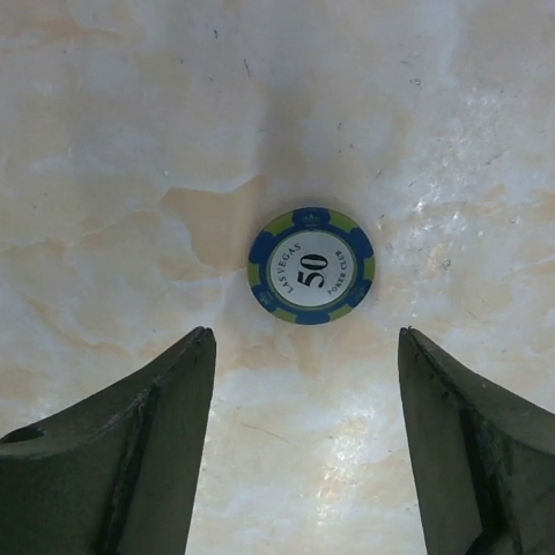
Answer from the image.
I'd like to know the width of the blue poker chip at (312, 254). 40 mm
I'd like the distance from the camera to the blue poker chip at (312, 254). 154 mm
